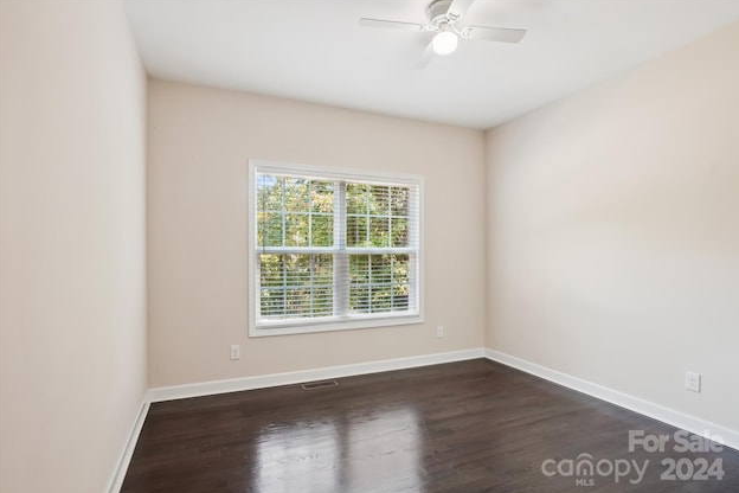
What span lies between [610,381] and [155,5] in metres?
4.23

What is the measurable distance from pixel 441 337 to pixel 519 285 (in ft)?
3.38

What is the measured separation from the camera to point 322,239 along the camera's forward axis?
3814mm

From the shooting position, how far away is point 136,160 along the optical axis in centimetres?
268

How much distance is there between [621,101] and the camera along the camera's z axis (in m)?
3.08

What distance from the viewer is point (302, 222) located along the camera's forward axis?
3.74 m

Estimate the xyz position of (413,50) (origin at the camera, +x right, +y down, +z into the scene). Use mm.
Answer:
(318, -1402, 2725)

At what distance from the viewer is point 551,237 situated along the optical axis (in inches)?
147

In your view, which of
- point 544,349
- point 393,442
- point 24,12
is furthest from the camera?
point 544,349

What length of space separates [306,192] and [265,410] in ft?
6.49

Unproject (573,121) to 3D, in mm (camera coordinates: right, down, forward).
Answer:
(1869, -1142, 3473)

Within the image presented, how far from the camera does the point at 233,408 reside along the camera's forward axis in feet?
9.92

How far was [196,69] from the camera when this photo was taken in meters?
3.01

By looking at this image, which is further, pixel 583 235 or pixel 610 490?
pixel 583 235

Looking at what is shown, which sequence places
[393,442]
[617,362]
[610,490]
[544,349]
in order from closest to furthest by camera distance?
[610,490] → [393,442] → [617,362] → [544,349]

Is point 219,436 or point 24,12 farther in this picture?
point 219,436

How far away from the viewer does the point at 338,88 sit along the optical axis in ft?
11.0

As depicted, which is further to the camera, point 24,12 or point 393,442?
point 393,442

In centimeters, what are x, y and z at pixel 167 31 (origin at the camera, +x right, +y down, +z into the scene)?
(-132, -141, 250)

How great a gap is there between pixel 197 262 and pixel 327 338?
1402 mm

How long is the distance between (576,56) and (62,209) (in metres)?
3.24

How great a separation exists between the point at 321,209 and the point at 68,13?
8.46 feet

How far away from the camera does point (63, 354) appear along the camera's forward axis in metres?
1.29
